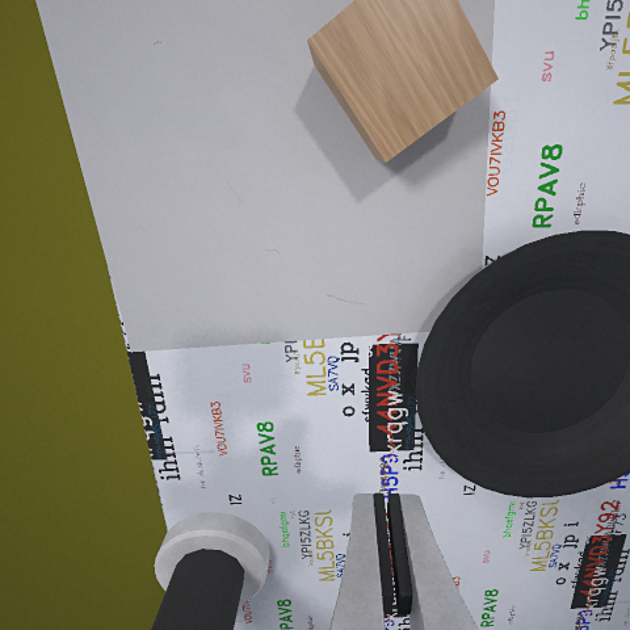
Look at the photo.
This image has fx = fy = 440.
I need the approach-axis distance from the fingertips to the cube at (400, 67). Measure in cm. 14.1
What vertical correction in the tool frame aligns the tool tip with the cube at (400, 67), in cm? 10.7 up
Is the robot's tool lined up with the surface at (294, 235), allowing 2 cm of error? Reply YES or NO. NO.
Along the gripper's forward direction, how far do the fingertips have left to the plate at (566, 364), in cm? 19.9
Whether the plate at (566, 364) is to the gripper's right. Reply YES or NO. YES.
